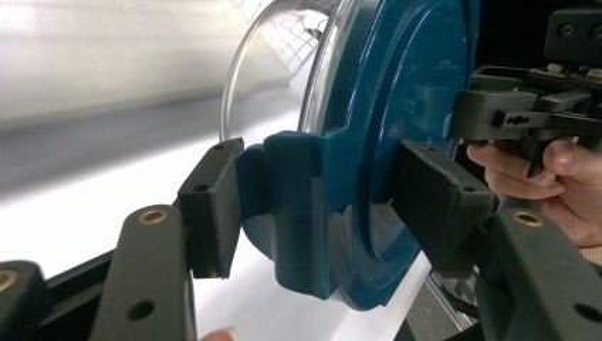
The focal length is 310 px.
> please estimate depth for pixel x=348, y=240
99 mm
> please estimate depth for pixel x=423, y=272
369 mm
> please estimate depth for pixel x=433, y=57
122 mm
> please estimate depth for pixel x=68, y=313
62 mm
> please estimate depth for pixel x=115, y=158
230 mm
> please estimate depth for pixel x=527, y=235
66 mm
